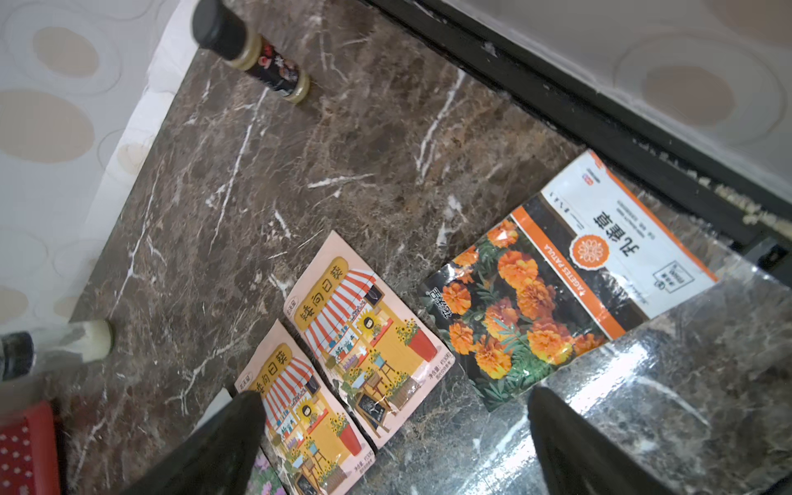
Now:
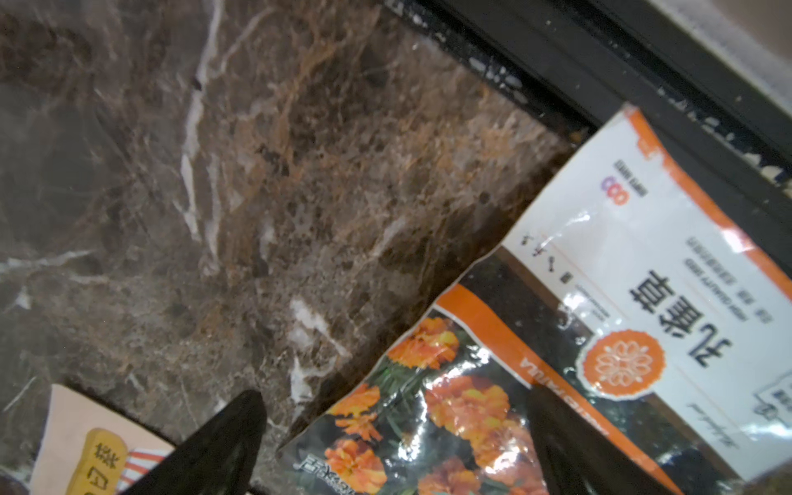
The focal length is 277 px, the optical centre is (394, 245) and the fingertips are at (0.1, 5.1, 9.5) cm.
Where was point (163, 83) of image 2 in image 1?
[425, 118]
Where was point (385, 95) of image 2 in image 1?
[501, 122]
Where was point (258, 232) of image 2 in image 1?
[443, 167]
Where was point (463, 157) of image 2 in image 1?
[526, 142]
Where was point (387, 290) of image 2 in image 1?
[490, 192]
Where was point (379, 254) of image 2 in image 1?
[489, 177]
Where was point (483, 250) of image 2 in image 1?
[532, 176]
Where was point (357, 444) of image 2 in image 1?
[459, 286]
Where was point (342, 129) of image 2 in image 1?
[484, 132]
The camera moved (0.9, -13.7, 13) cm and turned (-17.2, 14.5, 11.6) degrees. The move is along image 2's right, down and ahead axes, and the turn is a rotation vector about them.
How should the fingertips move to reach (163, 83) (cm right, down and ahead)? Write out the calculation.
Same point in image 1: (425, 118)
Lens distortion: small
With the camera's turn undone = (425, 118) rotated by (17.2, -14.5, -11.6) degrees = (311, -3)
Shift in x = 311 - 163 = 148 px
Pixels from centre = 311 - 394 = -83 px
Depth = (focal length × move right - pixels from centre × move ahead) / shift = (277 × 0.9 - (-83) × 13) / 148 = (249.3 - (-1079)) / 148 = 1328.3 / 148 = 9.0 cm
Right of the camera ≈ -7.5 cm
Down from the camera ≈ -4.9 cm
Offset = (right, down, depth) - fingertips = (-7.5, -4.9, 9.0) - (0.1, 5.1, 9.5) = (-7.6, -10.0, -0.5) cm
Between the fingers? no
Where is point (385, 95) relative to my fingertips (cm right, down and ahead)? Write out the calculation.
Same point in image 1: (501, 122)
Lens distortion: small, but non-square pixels can throw off triangulation
Estimated depth ≈ 7.8 cm
Right of the camera ≈ -0.3 cm
Down from the camera ≈ -3.9 cm
Offset = (right, down, depth) - fingertips = (-0.3, -3.9, 7.8) - (0.1, 5.1, 9.5) = (-0.4, -9.0, -1.7) cm
Between the fingers? no
